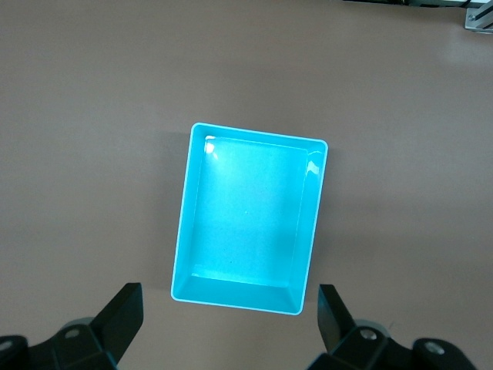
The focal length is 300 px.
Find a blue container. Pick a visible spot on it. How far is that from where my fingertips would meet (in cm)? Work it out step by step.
Where the fingertips would meet: at (230, 301), depth ≈ 16.4 cm
Blue container: at (252, 190), depth ≈ 63.0 cm
Ahead = object depth - fingertip depth = 63.0 - 16.4 = 46.6 cm
Right of the fingertips ≈ 1.7 cm
Down from the fingertips ≈ -5.7 cm
Distance = √(ahead² + right² + down²) = √(46.6² + 1.7² + (-5.7)²) = 47.0 cm
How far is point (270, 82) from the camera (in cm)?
61.7
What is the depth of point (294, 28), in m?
0.612
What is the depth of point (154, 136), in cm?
61.6
